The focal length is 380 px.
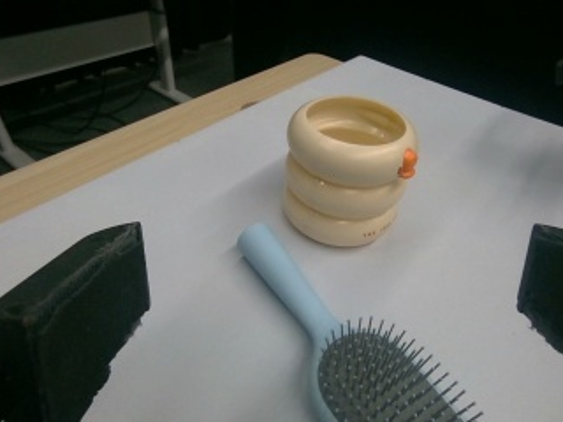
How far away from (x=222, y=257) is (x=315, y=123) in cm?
13.8

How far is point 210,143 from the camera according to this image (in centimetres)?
43.7

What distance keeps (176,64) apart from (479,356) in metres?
2.385

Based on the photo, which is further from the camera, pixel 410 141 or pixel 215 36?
pixel 215 36

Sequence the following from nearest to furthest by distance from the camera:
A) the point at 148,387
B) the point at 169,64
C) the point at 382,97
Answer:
the point at 148,387, the point at 382,97, the point at 169,64

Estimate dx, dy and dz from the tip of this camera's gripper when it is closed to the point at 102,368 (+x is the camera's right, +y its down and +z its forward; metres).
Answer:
(-0.048, 0.022, -0.041)

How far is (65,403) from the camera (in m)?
0.062

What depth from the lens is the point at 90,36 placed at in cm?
160.5

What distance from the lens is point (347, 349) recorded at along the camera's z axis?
0.231m

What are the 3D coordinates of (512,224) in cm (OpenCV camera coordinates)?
(23.1, 1.3, 36.9)

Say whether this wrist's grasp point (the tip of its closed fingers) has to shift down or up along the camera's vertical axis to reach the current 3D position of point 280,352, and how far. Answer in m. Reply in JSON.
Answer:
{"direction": "down", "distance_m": 0.087}

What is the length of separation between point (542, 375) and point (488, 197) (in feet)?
0.649

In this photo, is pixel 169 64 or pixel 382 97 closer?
pixel 382 97

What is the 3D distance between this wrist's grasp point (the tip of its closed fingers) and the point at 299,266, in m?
0.202

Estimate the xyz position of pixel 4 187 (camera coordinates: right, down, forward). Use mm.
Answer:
(-278, -24, 395)

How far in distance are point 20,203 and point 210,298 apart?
0.232 meters

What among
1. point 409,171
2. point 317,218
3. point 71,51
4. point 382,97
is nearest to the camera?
point 409,171

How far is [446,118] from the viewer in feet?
1.721

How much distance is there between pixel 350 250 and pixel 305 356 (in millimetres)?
107

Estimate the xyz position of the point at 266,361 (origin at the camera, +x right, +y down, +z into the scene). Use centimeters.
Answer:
(-1.0, 9.9, 25.0)

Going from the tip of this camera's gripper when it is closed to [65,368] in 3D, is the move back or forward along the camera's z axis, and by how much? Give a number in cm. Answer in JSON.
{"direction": "back", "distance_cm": 5.1}

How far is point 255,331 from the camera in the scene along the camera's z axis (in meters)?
0.266

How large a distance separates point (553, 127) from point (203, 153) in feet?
1.608

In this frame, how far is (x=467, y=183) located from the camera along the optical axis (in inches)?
16.29

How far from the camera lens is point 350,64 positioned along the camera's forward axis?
651 mm

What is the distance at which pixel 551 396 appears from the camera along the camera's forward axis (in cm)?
24.3

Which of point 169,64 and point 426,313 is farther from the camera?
point 169,64
